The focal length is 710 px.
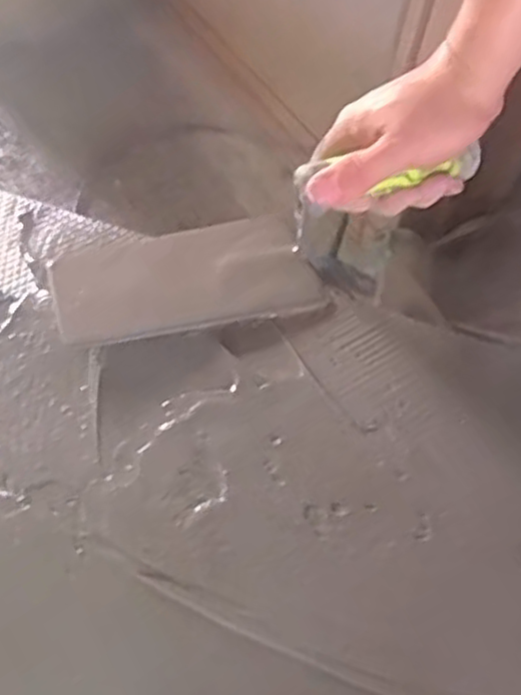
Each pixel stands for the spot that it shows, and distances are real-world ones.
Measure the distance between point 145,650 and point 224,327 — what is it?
0.667ft

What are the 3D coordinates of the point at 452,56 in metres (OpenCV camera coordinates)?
(0.110, -0.168, 0.418)

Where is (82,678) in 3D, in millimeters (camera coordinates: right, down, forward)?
(-90, 168, 355)

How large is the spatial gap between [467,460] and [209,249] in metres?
0.219

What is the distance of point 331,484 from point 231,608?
0.292 feet

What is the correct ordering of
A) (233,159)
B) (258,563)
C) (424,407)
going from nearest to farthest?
(258,563) → (424,407) → (233,159)

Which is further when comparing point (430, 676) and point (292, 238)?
point (292, 238)

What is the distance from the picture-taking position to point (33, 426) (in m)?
0.437

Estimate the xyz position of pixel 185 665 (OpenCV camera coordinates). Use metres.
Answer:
(-0.038, 0.162, 0.359)

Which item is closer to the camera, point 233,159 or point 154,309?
point 154,309

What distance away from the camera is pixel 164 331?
0.458 metres

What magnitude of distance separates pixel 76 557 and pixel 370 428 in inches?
7.31

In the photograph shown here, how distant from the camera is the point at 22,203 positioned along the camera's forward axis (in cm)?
53.7

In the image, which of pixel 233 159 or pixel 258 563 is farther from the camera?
pixel 233 159

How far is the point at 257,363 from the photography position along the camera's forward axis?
0.455 metres

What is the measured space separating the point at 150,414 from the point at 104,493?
0.057m

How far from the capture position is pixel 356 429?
0.429 meters

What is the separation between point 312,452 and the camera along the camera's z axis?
42.2 cm

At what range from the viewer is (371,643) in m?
0.367

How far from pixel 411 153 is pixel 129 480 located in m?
0.257

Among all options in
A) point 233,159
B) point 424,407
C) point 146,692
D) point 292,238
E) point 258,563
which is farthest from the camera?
point 233,159

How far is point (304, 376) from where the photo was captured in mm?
450

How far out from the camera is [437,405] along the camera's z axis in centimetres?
43.8
